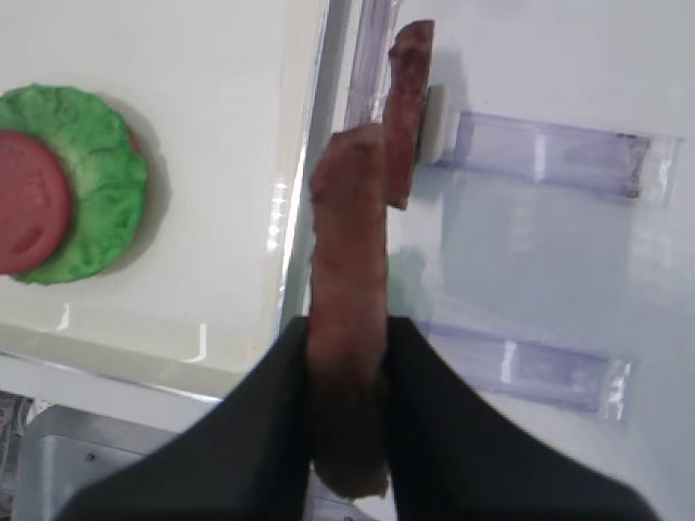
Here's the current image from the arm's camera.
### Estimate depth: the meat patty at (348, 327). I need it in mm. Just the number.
90

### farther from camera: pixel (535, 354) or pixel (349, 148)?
pixel (535, 354)

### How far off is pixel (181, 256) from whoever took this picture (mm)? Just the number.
324

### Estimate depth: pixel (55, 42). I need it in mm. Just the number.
325

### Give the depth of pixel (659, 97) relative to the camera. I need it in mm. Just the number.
286

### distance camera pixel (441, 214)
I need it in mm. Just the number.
305

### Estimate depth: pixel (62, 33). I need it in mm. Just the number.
324

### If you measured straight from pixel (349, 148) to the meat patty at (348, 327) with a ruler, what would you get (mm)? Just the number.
32

